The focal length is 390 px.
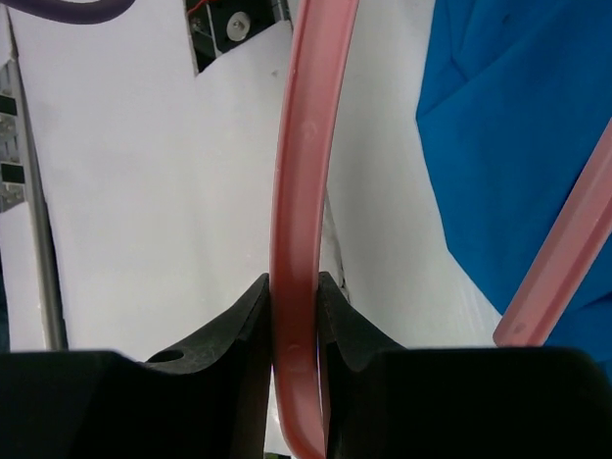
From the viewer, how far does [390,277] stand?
319mm

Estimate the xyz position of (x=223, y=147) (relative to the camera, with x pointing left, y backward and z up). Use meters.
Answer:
(0.087, -0.410, 0.086)

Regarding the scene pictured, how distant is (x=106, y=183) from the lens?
520mm

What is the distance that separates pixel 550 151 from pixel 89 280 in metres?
0.56

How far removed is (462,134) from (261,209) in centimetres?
19.6

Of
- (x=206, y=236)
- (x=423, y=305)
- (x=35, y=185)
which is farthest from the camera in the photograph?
(x=35, y=185)

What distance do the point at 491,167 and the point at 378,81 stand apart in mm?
122

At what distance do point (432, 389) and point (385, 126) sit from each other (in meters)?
0.31

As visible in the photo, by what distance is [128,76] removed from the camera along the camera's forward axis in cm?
49.6

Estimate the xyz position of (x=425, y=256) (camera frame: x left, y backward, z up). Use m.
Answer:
(-0.094, -0.304, -0.021)

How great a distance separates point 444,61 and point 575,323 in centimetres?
20.2

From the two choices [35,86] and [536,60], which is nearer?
[536,60]

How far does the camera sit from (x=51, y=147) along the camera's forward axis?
592mm

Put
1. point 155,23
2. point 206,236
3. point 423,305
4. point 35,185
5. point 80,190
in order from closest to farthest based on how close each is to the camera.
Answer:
point 423,305
point 206,236
point 155,23
point 80,190
point 35,185

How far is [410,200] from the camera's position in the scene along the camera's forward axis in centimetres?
31.1

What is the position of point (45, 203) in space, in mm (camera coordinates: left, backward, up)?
(407, -604, 41)

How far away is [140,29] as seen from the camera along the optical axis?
1.588 feet

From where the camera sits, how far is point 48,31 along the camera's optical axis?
0.59 metres

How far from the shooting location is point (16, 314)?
0.62m

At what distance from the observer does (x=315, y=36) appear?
0.350 ft

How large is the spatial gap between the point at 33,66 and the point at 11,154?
0.15 m

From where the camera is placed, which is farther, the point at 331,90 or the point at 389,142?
the point at 389,142

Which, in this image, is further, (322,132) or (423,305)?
(423,305)
